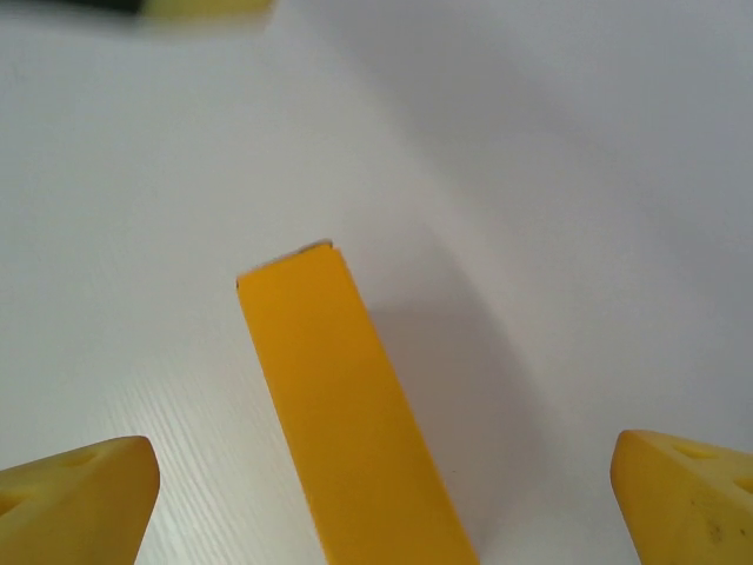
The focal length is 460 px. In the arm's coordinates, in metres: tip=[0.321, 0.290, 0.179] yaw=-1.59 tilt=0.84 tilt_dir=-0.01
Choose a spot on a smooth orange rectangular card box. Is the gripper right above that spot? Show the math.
Smooth orange rectangular card box: pixel (380, 505)
Where the gripper would land: (385, 460)
Offset right in the image ≈ -0.002 m
Offset up in the image ≈ -0.013 m
Image right, in the arm's axes = (cos(yaw), sin(yaw)) = (cos(-1.59), sin(-1.59)) = (-0.019, -1.000)
Image up, in the arm's axes = (-sin(yaw), cos(yaw)) = (1.000, -0.019)
Move = offset right × image right + offset up × image up = -0.002 × (-0.019, -1.000) + (-0.013) × (1.000, -0.019) = (-0.013, 0.002) m
New position = tip + move = (0.321, 0.290) + (-0.013, 0.002) = (0.308, 0.292) m
Distance to move = √((-0.013)² + 0.002²) = 0.013 m
Lined up (within 0.02 m)? 0.013 < 0.02, so yes
